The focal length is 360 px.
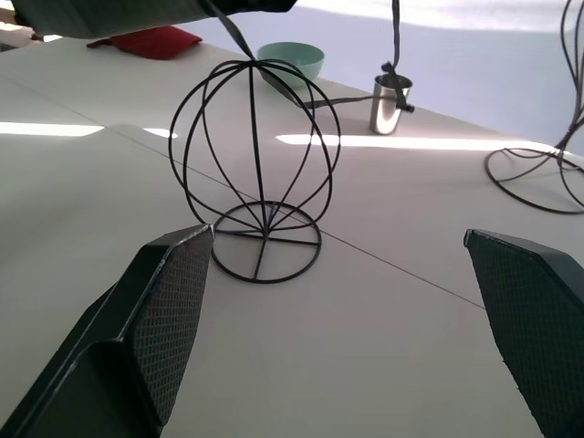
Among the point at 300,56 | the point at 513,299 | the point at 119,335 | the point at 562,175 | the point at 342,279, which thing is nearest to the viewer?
the point at 119,335

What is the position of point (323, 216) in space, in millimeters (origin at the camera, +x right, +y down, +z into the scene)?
(37, -2, 371)

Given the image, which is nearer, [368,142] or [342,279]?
[342,279]

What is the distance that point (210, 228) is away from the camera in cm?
10.2

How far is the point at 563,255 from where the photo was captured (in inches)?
2.90

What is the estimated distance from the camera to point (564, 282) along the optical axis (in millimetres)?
66

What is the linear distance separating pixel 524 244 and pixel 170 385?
0.273 feet

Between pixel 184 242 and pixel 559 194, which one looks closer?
pixel 184 242

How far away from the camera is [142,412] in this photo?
64 millimetres

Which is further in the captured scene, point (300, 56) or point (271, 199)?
point (300, 56)

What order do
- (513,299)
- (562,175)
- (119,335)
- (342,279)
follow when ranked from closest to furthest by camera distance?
(119,335) → (513,299) → (342,279) → (562,175)

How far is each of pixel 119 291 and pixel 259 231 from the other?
0.284m

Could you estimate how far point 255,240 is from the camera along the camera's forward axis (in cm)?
34.6

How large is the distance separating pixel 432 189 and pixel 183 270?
392mm

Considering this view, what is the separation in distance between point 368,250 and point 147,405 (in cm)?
29.3

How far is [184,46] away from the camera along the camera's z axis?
705 mm

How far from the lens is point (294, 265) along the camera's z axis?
32.6 cm

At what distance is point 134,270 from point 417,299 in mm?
274

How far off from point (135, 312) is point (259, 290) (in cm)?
24.9

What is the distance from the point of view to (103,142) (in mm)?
484

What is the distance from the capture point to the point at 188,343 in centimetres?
8.1

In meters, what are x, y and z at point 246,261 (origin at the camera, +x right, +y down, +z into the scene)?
(-0.037, 0.039, 0.328)

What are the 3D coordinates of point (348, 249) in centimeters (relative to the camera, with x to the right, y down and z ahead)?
(5.7, 2.9, 34.0)
